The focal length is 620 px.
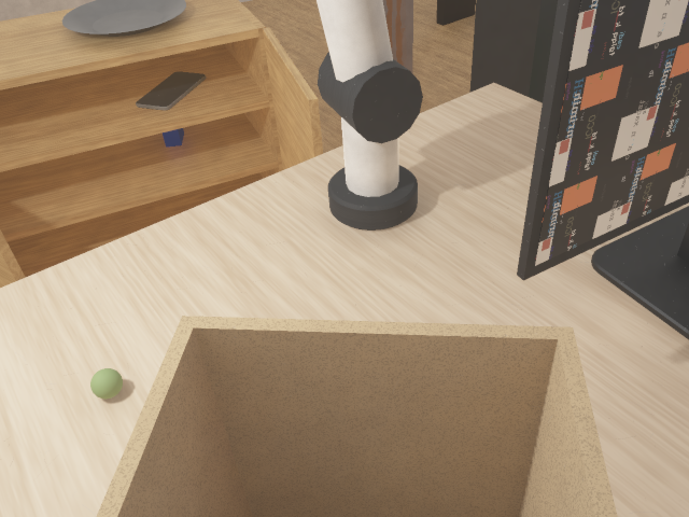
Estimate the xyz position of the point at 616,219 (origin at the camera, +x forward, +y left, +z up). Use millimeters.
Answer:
(486, -215, 31)

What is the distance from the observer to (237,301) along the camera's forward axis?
0.660 metres

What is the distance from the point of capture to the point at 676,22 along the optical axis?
0.391 metres

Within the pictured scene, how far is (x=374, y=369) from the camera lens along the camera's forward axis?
33.0 cm

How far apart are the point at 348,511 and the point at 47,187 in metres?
1.113

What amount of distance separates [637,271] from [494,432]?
0.369 m

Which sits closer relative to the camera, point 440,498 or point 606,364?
point 440,498

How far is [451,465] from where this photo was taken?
380 mm

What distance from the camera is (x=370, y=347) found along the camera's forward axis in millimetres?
319

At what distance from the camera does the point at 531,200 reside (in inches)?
16.82

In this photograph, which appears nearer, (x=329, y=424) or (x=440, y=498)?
(x=329, y=424)

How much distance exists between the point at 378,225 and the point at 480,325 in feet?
1.395

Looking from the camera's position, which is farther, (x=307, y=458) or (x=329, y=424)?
(x=307, y=458)

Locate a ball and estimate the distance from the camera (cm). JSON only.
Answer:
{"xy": [107, 383], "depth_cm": 55.5}

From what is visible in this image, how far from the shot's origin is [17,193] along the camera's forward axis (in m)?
1.294

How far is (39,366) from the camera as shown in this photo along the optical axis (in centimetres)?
60.7

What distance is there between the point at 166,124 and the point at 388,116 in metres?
0.660

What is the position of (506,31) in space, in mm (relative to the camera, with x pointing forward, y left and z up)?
(1923, -504, 704)
